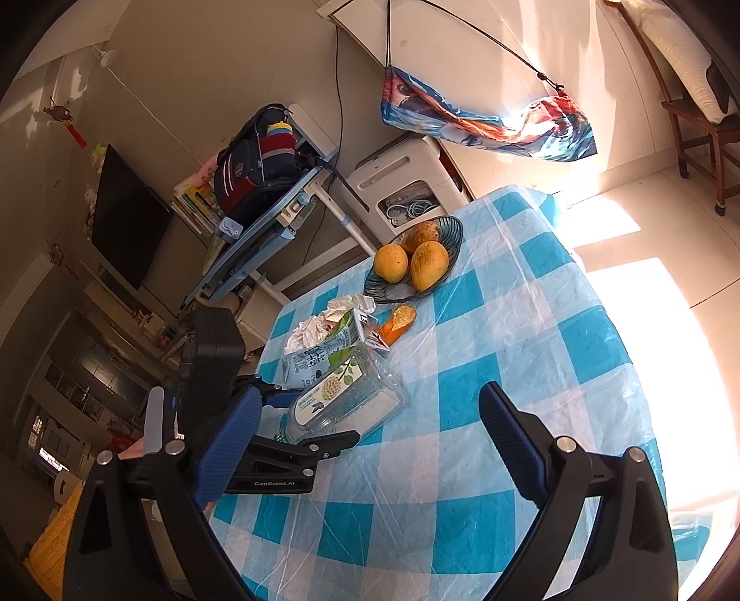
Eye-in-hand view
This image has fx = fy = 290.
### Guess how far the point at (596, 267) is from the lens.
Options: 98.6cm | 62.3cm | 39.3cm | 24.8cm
62.3cm

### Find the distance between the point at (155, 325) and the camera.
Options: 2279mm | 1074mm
2279mm

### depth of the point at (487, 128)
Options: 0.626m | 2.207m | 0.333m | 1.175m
0.626m

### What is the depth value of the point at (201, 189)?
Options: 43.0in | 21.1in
43.0in

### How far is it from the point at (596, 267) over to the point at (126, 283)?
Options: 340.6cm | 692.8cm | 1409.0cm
340.6cm

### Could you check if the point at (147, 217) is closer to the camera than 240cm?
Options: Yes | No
Yes

